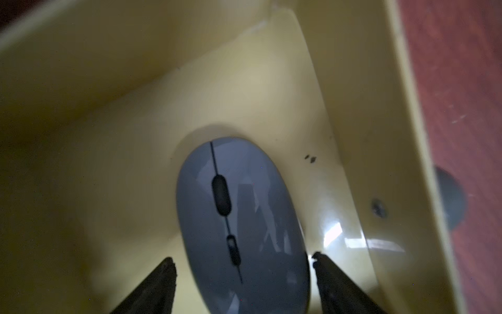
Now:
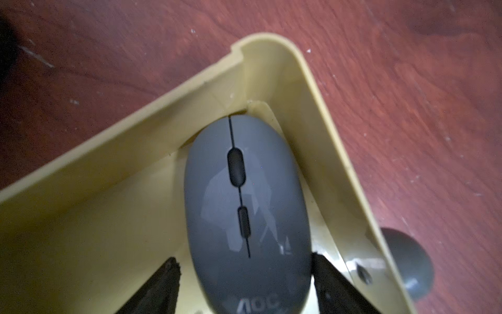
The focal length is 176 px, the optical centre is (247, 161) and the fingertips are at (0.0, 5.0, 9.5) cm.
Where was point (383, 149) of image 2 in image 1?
[427, 79]
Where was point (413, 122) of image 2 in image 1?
[474, 46]
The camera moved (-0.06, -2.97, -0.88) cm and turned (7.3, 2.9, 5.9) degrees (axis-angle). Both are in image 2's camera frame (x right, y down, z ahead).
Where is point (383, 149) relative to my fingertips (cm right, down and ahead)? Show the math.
Same point in image 1: (427, 79)
Lens distortion: small
Corrected for the turn = (427, 79) rotated by (-7.3, -2.9, -5.9) degrees = (394, 92)
Disparity in y = 92 - 149 = -57 px
Pixels from centre = 92 - 161 = -69 px
Depth = (focal length * move down - pixels from centre * move ahead) / disparity = (176 * (-2.97) - (-69) * (-0.88)) / (-57) = (-522.72 - 60.72) / (-57) = -583.44 / (-57) = 10.2 cm
Right of the camera = (x - centre x) * depth / focal length = (383 - 247) * 10.2 / 176 = 7.9 cm
Down from the camera = (y - centre y) * depth / focal length = (149 - 161) * 10.2 / 176 = -0.7 cm
Offset = (right, down, depth) - fingertips = (7.9, -0.7, 10.2) - (0.0, 5.0, 9.5) = (7.9, -5.7, 0.7) cm
Is that point where the fingertips would close? no
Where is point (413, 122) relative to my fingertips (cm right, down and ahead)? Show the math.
Same point in image 1: (474, 46)
Lens distortion: small
Corrected for the turn = (474, 46) rotated by (-7.3, -2.9, -5.9) degrees = (427, 62)
Disparity in y = 62 - 122 = -60 px
Pixels from centre = 62 - 161 = -99 px
Depth = (focal length * move down - pixels from centre * move ahead) / disparity = (176 * (-2.97) - (-99) * (-0.88)) / (-60) = (-522.72 - 87.12) / (-60) = -609.84 / (-60) = 10.2 cm
Right of the camera = (x - centre x) * depth / focal length = (413 - 247) * 10.2 / 176 = 9.6 cm
Down from the camera = (y - centre y) * depth / focal length = (122 - 161) * 10.2 / 176 = -2.3 cm
Offset = (right, down, depth) - fingertips = (9.6, -2.3, 10.2) - (0.0, 5.0, 9.5) = (9.6, -7.3, 0.7) cm
Is that point where the fingertips would close? no
